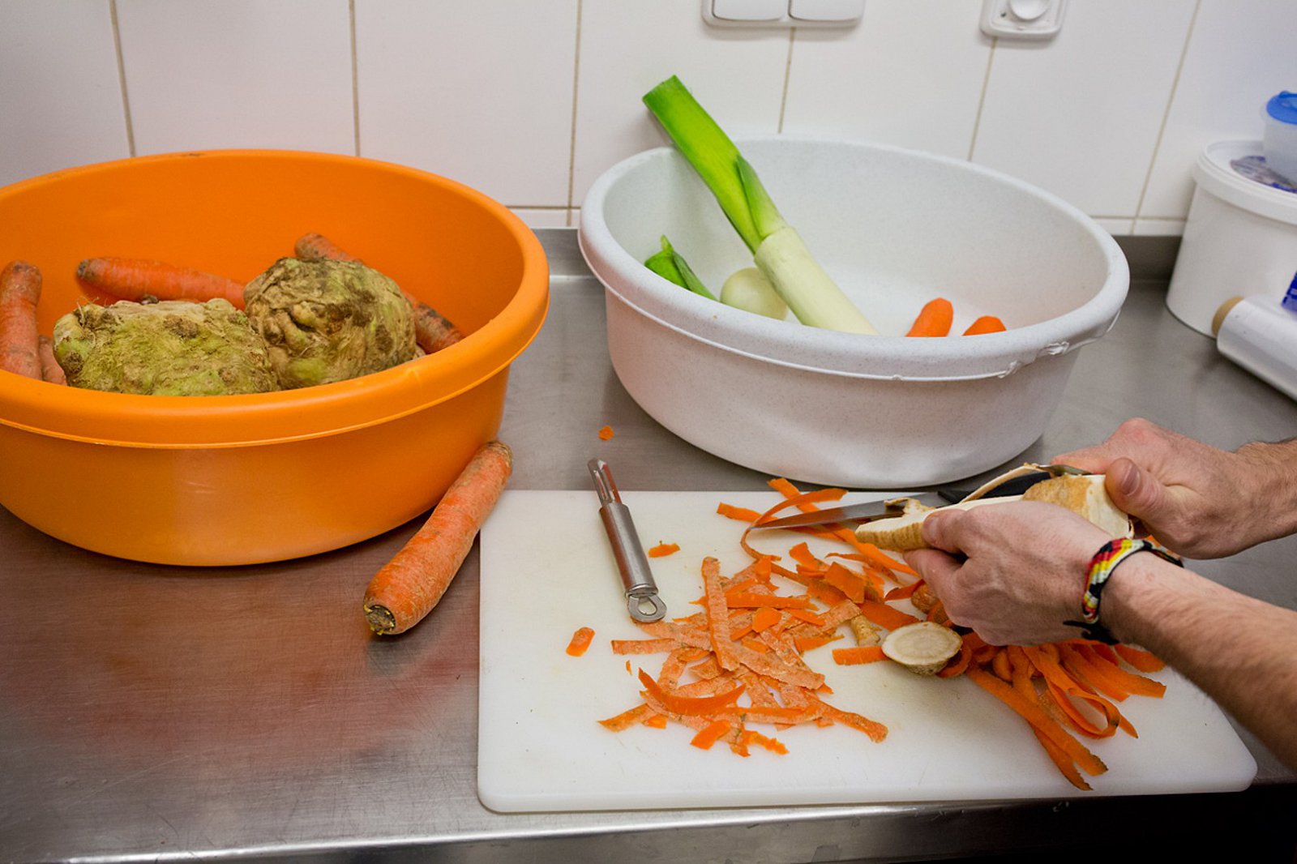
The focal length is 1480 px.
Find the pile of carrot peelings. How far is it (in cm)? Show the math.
Position in the image: (856, 604)
Opposite edges: (615, 643), (1164, 689)
Apparent size = √((1164 - 615)² + (689 - 643)²) = 551 px
True size ≈ 34.5 cm
Depth = focal length × true size / apparent size = 1480 × 34.5 / 551 = 92.7 cm
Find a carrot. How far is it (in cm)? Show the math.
Position in the image: (438, 545)
Opposite edges: (375, 632), (507, 445)
Apparent size = √((507 - 375)² + (632 - 445)²) = 229 px
True size ≈ 14.6 cm
Depth = focal length × true size / apparent size = 1480 × 14.6 / 229 = 94.4 cm
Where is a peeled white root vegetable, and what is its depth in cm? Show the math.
Position in the image: (1043, 490)
Opposite edges: (856, 529), (1110, 498)
Apparent size = √((1110 - 856)² + (529 - 498)²) = 256 px
True size ≈ 15.6 cm
Depth = focal length × true size / apparent size = 1480 × 15.6 / 256 = 90.2 cm
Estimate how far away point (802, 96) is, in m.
1.301
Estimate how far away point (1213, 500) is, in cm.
93.9
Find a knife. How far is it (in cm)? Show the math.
Position in the image: (921, 497)
Opposite edges: (752, 526), (1074, 471)
Apparent size = √((1074 - 752)² + (526 - 471)²) = 327 px
True size ≈ 22.4 cm
Depth = focal length × true size / apparent size = 1480 × 22.4 / 327 = 101.4 cm
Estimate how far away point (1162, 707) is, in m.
0.927
